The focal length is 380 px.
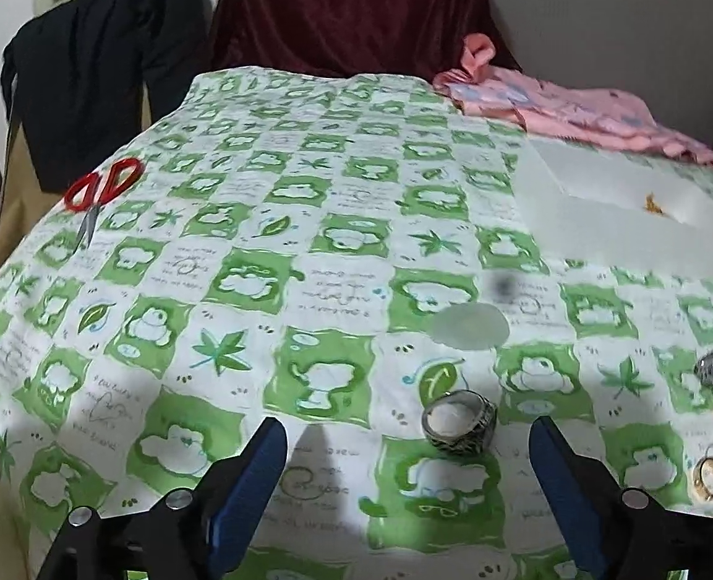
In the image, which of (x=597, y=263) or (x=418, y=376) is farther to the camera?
(x=597, y=263)

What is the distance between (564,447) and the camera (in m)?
0.081

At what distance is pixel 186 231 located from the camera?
0.231 meters

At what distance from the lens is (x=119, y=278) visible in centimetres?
19.9

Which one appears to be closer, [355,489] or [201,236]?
[355,489]

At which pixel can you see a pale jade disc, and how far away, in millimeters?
(470, 326), 169 millimeters

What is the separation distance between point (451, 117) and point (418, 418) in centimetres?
37.0

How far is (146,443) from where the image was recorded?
0.411ft

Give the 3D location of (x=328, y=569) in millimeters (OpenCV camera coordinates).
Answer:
(-12, 85, 95)

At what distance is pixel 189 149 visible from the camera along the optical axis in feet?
1.147

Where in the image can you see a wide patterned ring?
(461, 419)

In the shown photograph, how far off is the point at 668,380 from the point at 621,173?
191 millimetres

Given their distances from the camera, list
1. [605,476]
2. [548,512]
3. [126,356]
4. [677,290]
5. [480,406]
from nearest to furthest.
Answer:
[605,476] → [548,512] → [480,406] → [126,356] → [677,290]

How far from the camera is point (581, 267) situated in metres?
0.207

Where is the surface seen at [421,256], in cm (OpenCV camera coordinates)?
(3.5, -1.9, 20.8)

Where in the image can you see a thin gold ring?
(709, 476)

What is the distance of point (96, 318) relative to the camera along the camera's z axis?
175 mm

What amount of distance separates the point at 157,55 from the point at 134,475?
2.686 ft

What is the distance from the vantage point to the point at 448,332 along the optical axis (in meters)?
0.167

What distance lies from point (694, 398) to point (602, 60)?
0.841 meters
